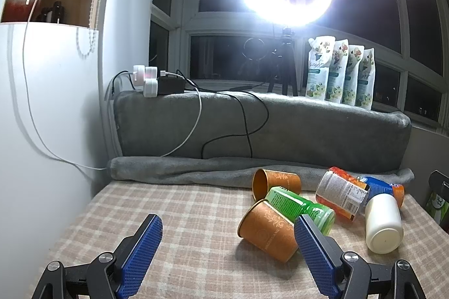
**Question:** How far back from the lens is the tabletop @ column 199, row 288 (cm)?
**Answer:** ~20.9 cm

**Question:** Which is more close to camera, the orange paper cup @ column 270, row 234 or the rolled grey blanket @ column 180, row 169?
**Answer:** the orange paper cup

**Question:** What gripper opening do I need for the orange paper cup @ column 270, row 234 (cm)?
**Answer:** ~5.5 cm

**Question:** What depth does the camera see the white cup @ column 382, row 223 at (cm)?
**Answer:** ~22.9 cm

